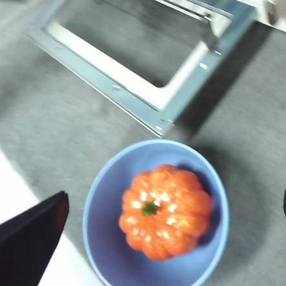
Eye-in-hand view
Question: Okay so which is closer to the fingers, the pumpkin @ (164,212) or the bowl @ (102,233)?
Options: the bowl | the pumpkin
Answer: the pumpkin

